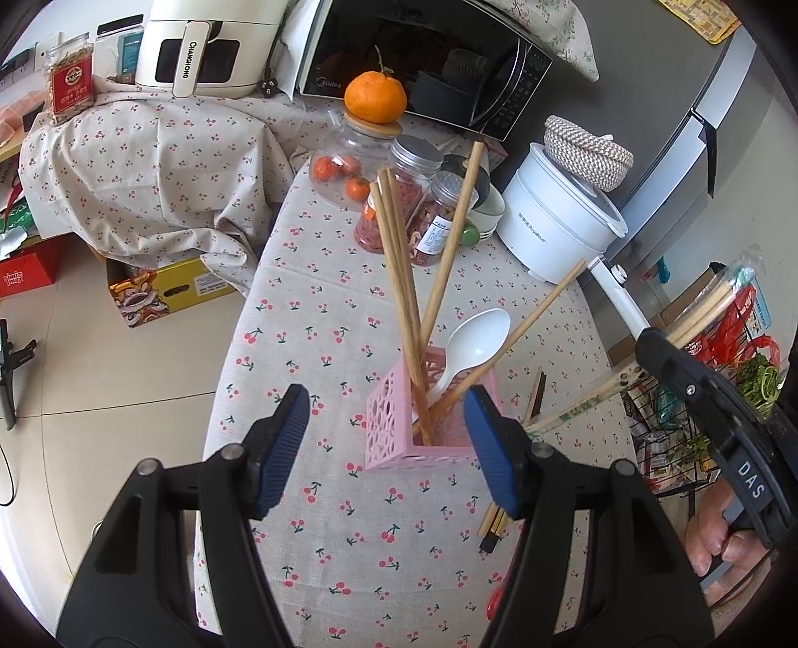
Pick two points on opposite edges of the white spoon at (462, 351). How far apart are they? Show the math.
Physical span ≈ 2.7 cm
Edges: (450, 336), (474, 366)
Apparent span = √((474 − 450)² + (366 − 336)²) = 38 px
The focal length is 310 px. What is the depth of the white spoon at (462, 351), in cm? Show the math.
Depth = focal length × physical span / apparent span = 310 × 2.7 / 38 = 22.0 cm
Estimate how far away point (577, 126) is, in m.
0.372
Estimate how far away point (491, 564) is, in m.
0.209
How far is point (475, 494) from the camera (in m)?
0.253
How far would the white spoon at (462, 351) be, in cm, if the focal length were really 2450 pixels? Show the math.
Depth = focal length × physical span / apparent span = 2450 × 2.7 / 38 = 174.1 cm
